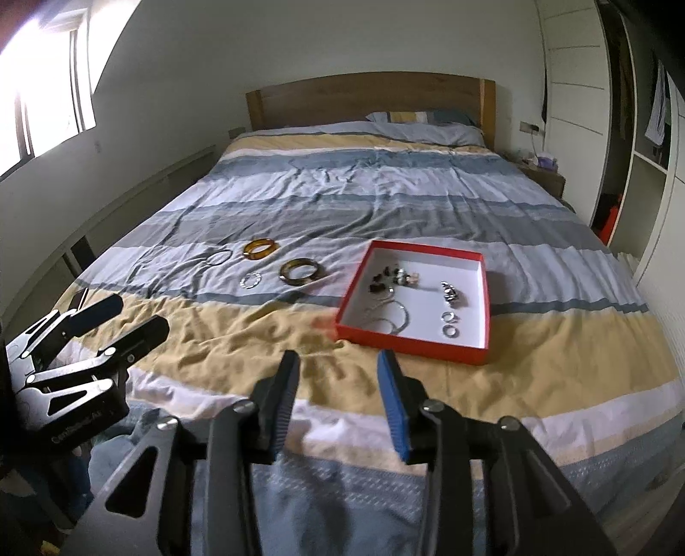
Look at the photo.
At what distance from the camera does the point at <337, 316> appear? 0.35 metres
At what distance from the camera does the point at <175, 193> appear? 1.61 metres
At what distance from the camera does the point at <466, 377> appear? 0.29 metres
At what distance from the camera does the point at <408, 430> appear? 0.07 metres
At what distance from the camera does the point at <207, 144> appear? 1.84 metres
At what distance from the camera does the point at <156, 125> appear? 1.24 metres
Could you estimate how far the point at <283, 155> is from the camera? 1.29 metres
